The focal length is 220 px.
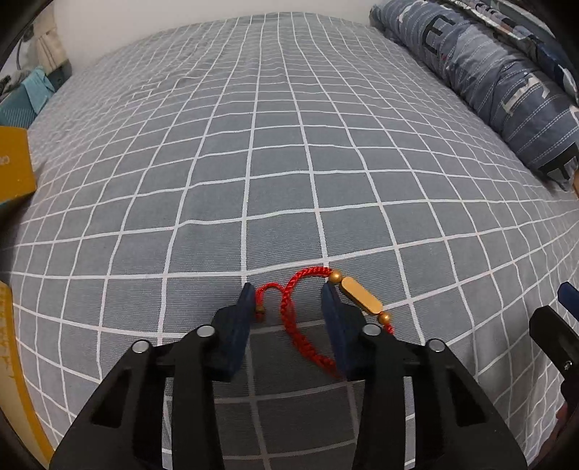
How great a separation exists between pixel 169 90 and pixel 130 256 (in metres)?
0.317

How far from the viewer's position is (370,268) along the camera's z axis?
0.129 m

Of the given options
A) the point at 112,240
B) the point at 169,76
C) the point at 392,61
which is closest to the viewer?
the point at 112,240

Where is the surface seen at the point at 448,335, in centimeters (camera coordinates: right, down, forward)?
(10.4, 6.4, 10.6)

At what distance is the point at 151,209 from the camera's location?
147 mm

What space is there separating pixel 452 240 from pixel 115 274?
0.252 m

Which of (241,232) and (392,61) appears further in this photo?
(392,61)

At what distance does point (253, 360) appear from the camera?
9.9 cm

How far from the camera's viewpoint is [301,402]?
0.292 feet

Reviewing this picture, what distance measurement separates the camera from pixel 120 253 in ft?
0.412

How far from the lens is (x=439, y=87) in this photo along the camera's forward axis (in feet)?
1.261

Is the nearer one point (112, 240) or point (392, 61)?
point (112, 240)

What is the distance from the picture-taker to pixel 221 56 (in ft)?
1.216

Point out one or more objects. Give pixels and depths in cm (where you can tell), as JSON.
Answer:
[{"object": "bed", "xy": [289, 144], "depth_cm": 19.0}, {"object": "gold bar", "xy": [362, 295], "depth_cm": 11.4}, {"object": "bracelet", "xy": [300, 310]}]

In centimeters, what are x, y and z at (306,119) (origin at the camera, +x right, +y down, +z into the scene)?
(2.0, -12.9, 21.9)

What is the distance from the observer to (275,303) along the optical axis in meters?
0.116

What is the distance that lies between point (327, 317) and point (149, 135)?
0.854 ft

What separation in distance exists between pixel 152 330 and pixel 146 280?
3.2cm
